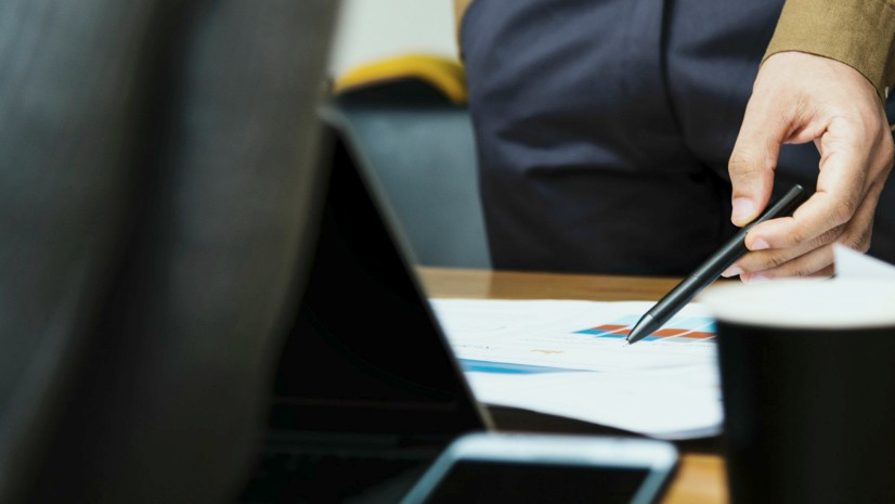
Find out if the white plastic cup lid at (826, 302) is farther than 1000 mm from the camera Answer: no
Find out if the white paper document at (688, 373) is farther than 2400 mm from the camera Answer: no
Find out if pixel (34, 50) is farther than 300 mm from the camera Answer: yes
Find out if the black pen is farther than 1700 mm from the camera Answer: no
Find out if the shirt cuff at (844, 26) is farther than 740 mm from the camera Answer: yes
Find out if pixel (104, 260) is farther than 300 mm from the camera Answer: yes
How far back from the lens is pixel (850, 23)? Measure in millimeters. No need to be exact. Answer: 1289 mm
